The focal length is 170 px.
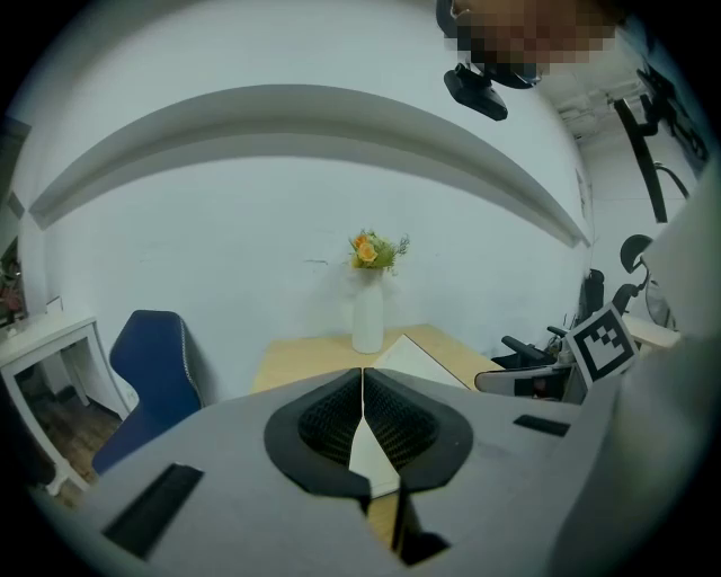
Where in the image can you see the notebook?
(419, 361)

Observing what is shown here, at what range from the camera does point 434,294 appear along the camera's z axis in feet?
2.13

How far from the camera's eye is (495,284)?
753 mm

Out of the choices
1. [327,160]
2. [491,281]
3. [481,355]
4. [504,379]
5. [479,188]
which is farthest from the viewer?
[491,281]

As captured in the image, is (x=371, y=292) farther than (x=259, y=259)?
No

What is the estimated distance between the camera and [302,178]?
0.46 meters

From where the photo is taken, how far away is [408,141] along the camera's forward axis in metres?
0.52

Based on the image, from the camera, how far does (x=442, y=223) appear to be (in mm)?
609

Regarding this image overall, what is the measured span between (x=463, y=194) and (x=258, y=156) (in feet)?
2.60

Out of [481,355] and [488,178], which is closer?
[481,355]

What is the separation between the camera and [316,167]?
0.46m

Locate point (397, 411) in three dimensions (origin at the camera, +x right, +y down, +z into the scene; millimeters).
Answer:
(18, 62, 72)

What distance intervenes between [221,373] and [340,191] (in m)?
0.77

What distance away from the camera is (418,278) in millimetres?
617

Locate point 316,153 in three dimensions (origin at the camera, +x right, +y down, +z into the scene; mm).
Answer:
(-142, -426, 452)

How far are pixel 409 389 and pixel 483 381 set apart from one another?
16.9 cm

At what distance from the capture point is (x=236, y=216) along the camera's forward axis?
425 millimetres

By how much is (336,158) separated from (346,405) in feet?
2.04
